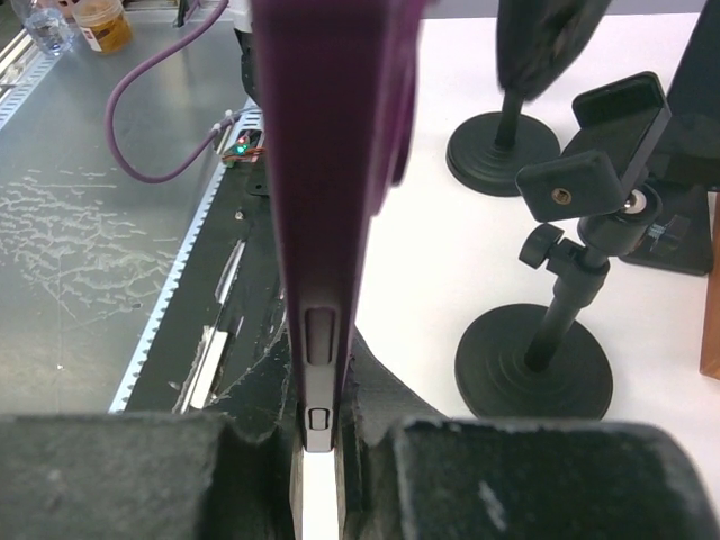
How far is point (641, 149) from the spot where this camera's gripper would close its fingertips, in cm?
14.8

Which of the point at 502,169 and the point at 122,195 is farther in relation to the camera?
the point at 122,195

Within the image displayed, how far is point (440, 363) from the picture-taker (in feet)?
1.294

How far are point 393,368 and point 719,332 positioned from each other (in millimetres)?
237

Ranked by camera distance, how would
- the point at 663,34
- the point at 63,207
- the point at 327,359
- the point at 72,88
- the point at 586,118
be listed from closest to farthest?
the point at 327,359 < the point at 586,118 < the point at 63,207 < the point at 663,34 < the point at 72,88

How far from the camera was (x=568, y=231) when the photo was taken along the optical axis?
45.6 centimetres

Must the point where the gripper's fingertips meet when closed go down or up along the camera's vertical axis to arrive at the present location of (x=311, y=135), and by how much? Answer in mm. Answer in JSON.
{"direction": "up", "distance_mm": 29}

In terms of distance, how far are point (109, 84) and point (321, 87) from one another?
0.750 metres

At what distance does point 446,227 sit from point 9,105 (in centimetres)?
63.5

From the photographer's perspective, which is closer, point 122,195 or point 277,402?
point 277,402

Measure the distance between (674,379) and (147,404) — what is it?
40.8 centimetres

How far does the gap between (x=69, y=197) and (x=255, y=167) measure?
0.221 metres

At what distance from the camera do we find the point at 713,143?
15.80 inches

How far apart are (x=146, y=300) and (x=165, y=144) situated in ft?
0.733

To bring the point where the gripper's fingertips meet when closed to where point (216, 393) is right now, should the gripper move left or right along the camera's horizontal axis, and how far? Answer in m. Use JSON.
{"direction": "left", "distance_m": 0.107}

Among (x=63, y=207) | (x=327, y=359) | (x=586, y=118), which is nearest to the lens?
(x=327, y=359)

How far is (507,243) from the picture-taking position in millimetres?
456

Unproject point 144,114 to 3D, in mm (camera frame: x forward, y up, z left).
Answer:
(608, 201, 279)

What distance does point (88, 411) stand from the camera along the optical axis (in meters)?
0.387

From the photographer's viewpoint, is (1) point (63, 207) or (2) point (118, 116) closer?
(1) point (63, 207)

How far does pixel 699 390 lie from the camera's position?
37.0 centimetres

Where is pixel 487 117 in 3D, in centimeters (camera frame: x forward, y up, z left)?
(53.0, 16.3, -13.5)

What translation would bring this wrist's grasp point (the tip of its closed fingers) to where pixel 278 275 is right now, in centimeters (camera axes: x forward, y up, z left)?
(30.4, 1.3, 6.5)

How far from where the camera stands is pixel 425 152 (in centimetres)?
53.2

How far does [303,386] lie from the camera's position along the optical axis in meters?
0.081

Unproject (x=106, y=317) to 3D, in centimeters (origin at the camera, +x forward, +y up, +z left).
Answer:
(43.7, -4.5, 23.8)

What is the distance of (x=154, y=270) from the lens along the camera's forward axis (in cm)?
46.3
